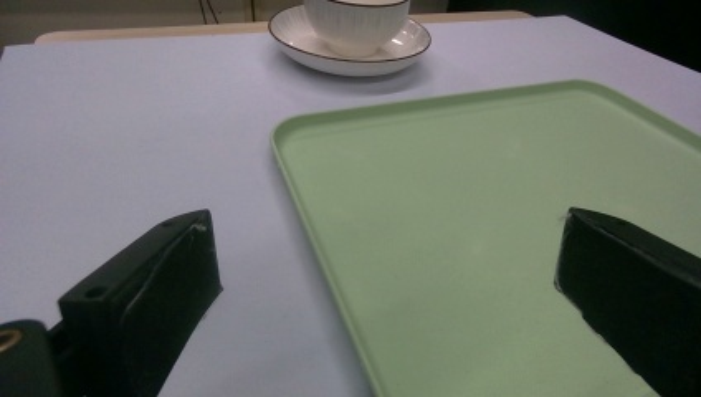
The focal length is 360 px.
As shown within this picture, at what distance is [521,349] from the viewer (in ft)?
0.578

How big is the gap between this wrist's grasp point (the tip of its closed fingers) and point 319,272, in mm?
98

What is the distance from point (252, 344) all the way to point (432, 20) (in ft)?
1.975

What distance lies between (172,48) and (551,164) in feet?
1.285

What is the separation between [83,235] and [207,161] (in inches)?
3.47

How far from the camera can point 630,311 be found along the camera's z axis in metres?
0.070

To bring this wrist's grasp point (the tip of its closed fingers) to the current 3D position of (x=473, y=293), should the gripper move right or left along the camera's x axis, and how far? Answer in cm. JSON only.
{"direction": "right", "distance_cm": 5.8}

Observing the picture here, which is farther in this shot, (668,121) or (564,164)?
(668,121)

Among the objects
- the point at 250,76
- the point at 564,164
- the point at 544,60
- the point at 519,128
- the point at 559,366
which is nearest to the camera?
the point at 559,366

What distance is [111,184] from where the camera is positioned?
0.753ft

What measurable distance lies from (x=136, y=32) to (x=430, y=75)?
396 mm

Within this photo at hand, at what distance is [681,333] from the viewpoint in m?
0.061

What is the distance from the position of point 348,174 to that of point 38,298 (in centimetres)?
18.3

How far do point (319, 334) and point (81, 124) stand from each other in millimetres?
247

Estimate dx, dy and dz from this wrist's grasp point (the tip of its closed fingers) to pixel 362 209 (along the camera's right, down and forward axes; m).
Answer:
(-0.002, 0.001, 0.121)

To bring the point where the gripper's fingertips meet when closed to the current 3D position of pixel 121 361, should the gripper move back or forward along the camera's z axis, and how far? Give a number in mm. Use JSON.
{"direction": "back", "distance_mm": 56}

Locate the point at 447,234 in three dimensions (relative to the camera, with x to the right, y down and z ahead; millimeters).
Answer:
(62, 23, 226)

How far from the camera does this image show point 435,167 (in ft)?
0.895

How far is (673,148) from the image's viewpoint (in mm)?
334

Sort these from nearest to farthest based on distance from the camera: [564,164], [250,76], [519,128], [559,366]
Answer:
[559,366] < [564,164] < [519,128] < [250,76]

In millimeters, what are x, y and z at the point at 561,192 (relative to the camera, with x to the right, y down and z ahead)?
(160, -4, 269)

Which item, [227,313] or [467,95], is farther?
[467,95]

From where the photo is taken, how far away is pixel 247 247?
0.206 metres

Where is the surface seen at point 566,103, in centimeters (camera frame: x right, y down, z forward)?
(23.1, -10.0, 37.7)

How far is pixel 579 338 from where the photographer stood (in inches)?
7.24

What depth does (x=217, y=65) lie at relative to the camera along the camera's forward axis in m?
0.367

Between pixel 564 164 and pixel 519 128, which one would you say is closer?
pixel 564 164
